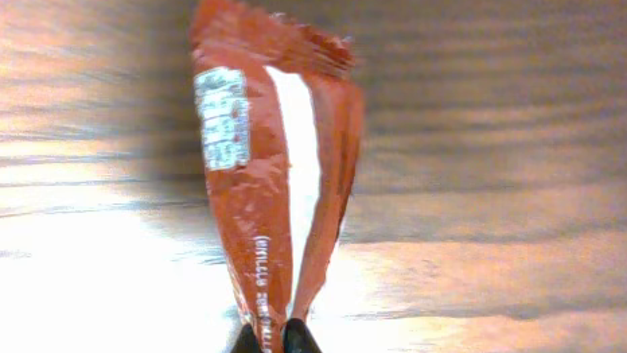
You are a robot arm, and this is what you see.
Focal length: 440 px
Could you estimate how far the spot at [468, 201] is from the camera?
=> About 13.5 centimetres from the camera.
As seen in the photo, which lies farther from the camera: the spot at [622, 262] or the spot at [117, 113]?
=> It's the spot at [622, 262].
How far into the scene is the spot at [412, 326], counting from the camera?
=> The depth is 13.8 centimetres.
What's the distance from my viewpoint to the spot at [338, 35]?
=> 12.0 centimetres or so.
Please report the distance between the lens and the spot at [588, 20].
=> Roughly 13.3 centimetres.
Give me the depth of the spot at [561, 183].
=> Roughly 14.0 centimetres from the viewpoint.
